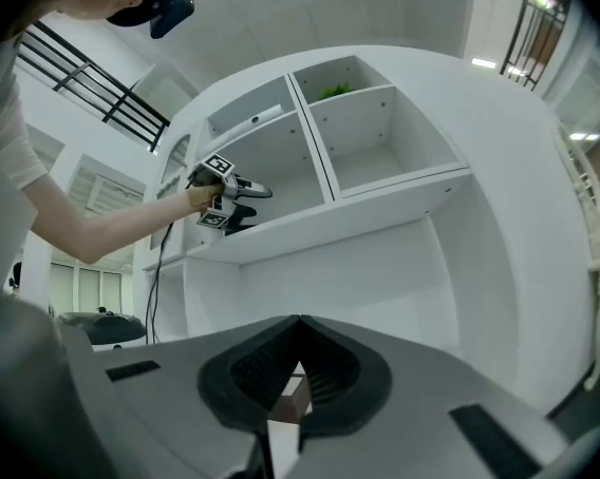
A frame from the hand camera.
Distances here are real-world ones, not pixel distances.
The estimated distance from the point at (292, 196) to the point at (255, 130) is 26 centimetres.
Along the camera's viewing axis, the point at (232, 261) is 51 centimetres out.
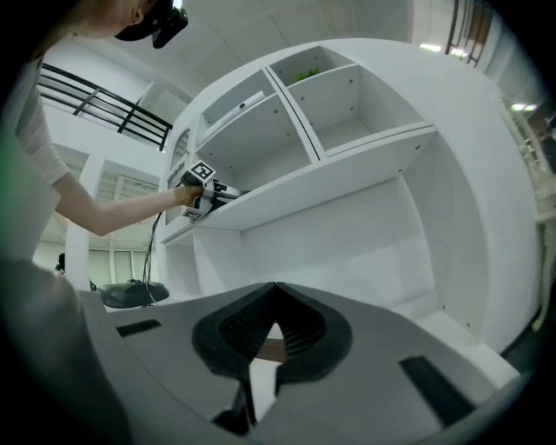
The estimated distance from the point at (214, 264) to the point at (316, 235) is 36 centimetres.
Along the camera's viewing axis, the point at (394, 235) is 34 centimetres out.
